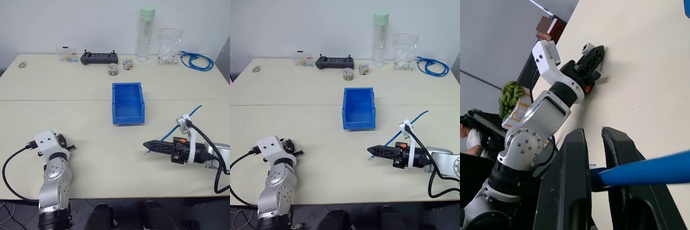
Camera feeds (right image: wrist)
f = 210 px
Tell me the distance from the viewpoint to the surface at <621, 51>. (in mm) 340 mm.
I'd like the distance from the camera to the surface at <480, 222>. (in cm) 29.4 cm.
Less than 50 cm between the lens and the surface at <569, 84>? Yes.
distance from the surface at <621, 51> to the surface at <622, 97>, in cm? 9.1 cm.
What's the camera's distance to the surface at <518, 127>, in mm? 315 mm.
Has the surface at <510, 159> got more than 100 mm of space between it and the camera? Yes.
